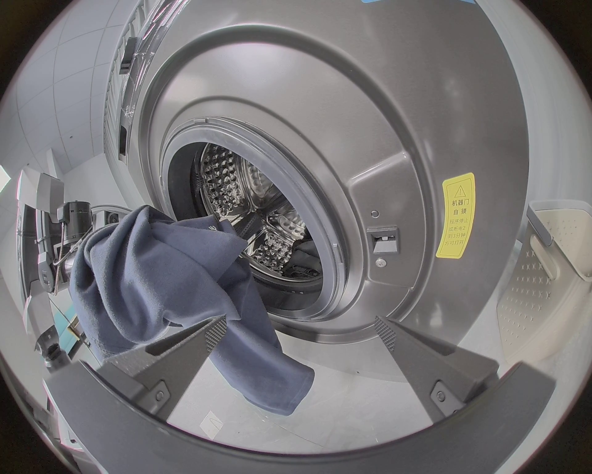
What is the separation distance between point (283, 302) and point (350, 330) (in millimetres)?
138

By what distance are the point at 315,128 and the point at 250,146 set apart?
5.3 centimetres

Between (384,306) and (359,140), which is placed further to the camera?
(384,306)

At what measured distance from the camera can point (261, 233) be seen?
550 mm

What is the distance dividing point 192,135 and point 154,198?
0.25m

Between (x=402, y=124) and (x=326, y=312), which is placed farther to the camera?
(x=326, y=312)

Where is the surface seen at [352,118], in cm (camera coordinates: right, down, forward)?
(3.1, -6.5, 7.4)

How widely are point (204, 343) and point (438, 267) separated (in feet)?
0.52

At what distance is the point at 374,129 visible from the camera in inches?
2.81

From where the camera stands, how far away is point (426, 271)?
10.0 cm

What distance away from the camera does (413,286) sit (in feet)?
0.37

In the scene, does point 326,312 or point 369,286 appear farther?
point 326,312

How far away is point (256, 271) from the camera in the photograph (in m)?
0.37

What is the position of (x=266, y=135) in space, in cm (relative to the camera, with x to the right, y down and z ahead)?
(-2.2, -7.4, 10.5)

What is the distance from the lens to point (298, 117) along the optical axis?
3.47 inches

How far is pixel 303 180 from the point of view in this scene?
0.11 meters

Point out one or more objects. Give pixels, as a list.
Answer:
- garment (161, 278)
- yellow sticker (456, 216)

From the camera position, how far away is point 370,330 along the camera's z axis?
184 millimetres
